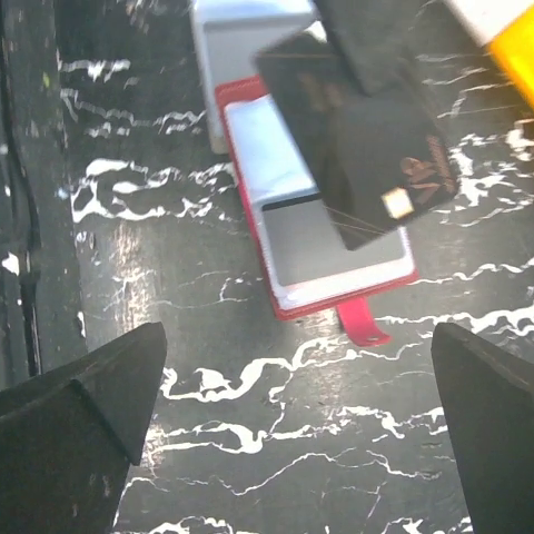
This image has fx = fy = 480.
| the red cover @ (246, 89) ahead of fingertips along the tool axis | 7 in. |
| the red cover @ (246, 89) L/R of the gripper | Left. |
